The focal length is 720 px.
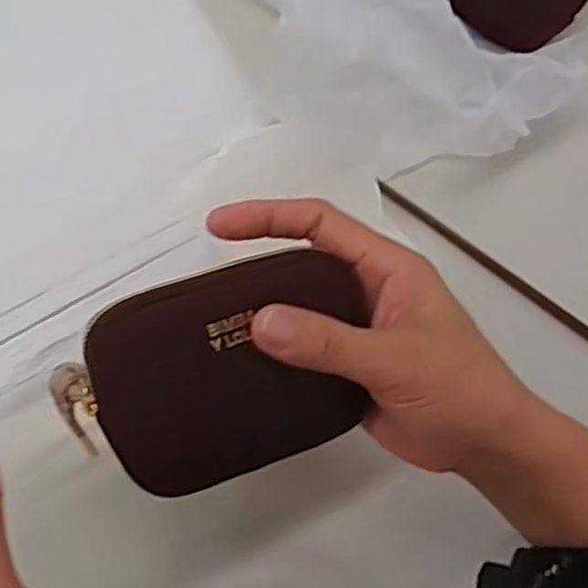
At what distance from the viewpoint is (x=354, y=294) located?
0.309 m

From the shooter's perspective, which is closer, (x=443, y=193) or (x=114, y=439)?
(x=114, y=439)

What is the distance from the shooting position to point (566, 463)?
298mm

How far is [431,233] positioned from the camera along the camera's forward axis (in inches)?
16.80

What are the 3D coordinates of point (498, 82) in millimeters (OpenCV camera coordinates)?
(116, -120, 431)

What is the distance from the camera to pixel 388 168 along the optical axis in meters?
0.431

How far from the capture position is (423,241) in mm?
425

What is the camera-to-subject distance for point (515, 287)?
1.400 ft

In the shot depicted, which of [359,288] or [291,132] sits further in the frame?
[291,132]

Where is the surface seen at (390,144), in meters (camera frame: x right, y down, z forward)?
(0.055, -0.087, 0.433)

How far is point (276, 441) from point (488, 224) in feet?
0.684

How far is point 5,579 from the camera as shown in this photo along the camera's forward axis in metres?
0.213

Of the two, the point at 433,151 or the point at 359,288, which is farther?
the point at 433,151

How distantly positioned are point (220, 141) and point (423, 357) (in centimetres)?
20.6

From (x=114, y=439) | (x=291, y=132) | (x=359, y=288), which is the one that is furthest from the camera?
(x=291, y=132)

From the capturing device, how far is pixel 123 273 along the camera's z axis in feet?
1.296

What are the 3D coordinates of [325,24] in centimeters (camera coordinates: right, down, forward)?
(1.7, -15.4, 42.5)

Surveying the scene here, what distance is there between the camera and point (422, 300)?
0.297m

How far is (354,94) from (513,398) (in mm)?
216

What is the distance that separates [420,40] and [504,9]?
0.186ft

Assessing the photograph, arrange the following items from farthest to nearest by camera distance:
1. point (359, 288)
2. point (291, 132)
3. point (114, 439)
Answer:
point (291, 132) → point (359, 288) → point (114, 439)

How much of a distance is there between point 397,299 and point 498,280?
15.1 centimetres

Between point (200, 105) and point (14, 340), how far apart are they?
176 millimetres
